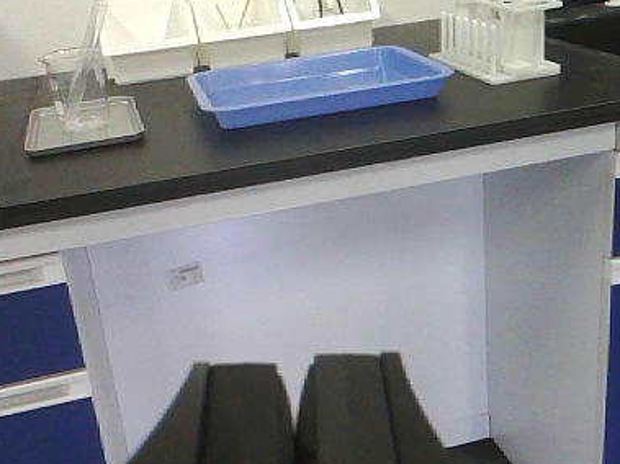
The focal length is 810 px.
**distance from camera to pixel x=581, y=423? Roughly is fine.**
Approx. 1.2 m.

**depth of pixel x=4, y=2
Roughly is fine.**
Approx. 1.4 m.

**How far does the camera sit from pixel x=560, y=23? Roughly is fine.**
Approx. 1.5 m.

